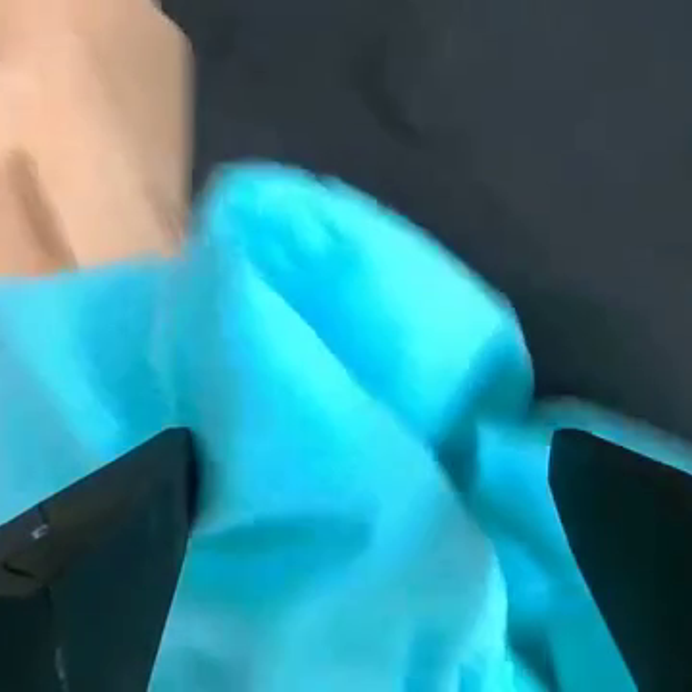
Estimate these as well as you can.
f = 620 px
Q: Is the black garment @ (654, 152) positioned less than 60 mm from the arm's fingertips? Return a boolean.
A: False
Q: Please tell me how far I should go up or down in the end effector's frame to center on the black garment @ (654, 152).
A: Up by 46 mm
